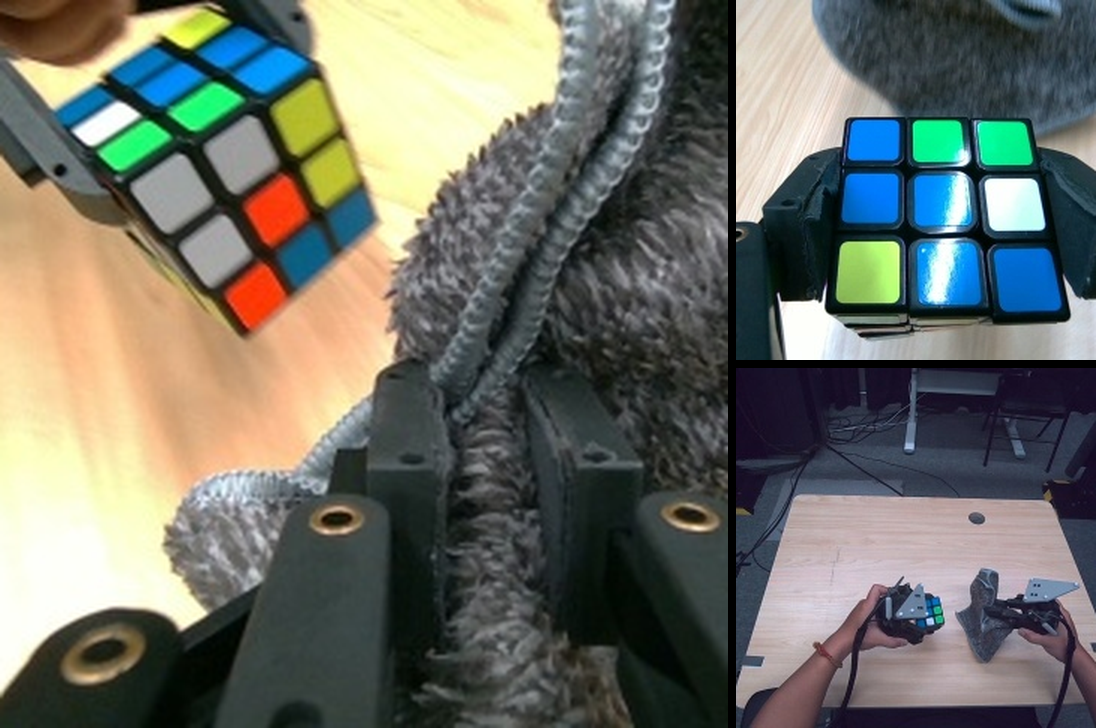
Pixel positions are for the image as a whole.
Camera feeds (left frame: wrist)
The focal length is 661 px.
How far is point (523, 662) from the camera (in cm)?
7.4
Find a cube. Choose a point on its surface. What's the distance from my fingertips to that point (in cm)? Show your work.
Where the fingertips would meet: pixel (472, 414), depth: about 11.2 cm
Cube: pixel (217, 162), depth: about 15.1 cm
Forward = object depth - fingertip depth = 15.1 - 11.2 = 3.9 cm
Right of the fingertips: about -5.6 cm
Down from the fingertips: about -5.5 cm
Total distance = sqrt(forward^2 + right^2 + down^2) = sqrt(3.9^2 + (-5.6)^2 + (-5.5)^2) = 8.8 cm
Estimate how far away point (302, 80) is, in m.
0.154
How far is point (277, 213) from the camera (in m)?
0.169
